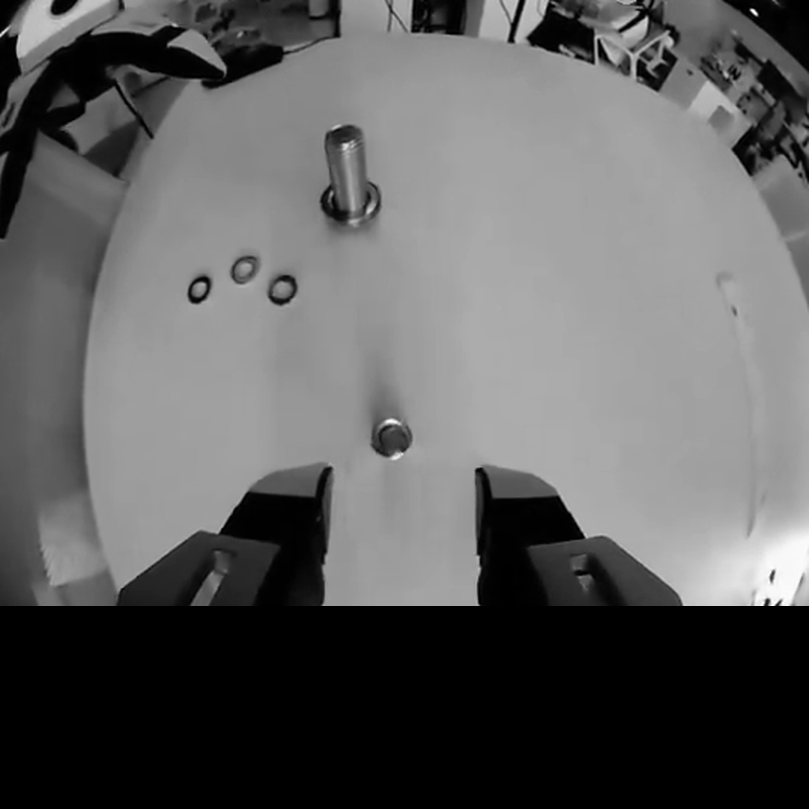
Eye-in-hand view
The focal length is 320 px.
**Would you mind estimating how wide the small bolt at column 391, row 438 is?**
0.8 inches

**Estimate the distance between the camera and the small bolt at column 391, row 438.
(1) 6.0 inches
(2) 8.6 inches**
(1)

